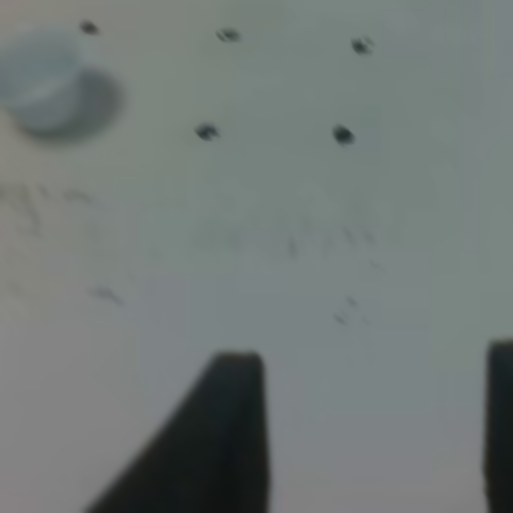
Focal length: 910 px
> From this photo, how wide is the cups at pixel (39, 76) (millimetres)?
50
